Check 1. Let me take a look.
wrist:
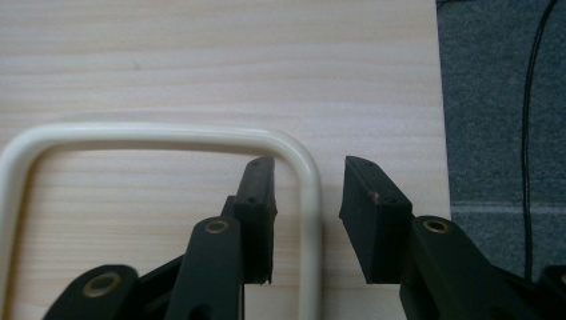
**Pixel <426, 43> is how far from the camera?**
14.4 cm.

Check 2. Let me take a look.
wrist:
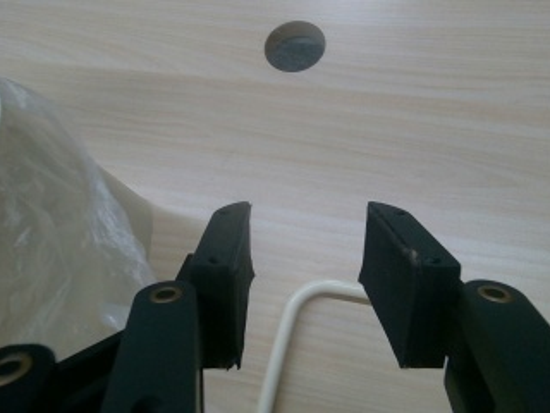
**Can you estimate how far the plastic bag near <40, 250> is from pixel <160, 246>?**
11.5 cm.

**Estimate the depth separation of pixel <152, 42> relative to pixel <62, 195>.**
15.5 cm.

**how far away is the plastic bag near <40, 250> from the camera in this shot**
16.0 cm.

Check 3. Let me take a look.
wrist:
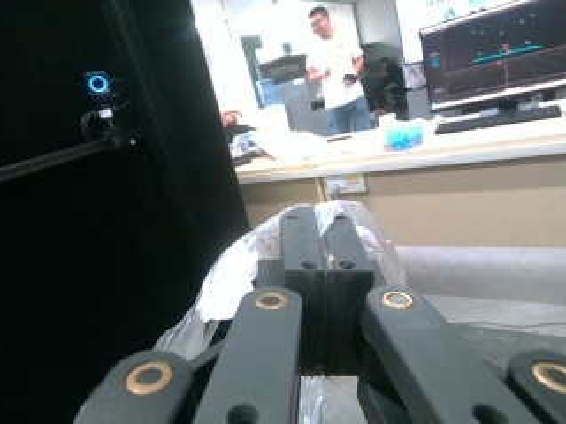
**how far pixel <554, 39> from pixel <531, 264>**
100.6 cm.

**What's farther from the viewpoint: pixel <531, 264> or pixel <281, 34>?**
Pixel <281, 34>.

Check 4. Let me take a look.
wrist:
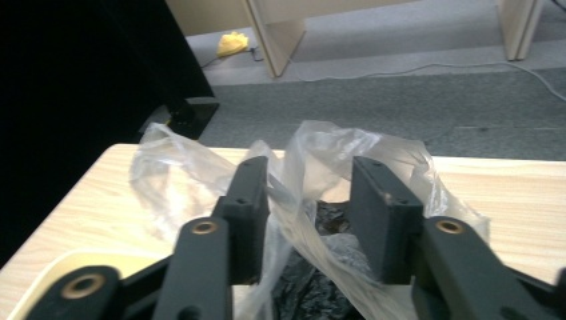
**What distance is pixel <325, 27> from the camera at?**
200.1 cm.

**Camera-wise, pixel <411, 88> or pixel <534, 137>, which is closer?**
Pixel <534, 137>.

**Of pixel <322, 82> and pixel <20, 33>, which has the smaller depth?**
Pixel <20, 33>.

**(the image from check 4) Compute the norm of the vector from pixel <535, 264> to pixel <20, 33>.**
147.3 cm.

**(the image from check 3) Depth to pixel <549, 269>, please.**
179.3 cm.

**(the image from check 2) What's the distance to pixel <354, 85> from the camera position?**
28.6 cm.

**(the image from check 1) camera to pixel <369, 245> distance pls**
7.8 cm.

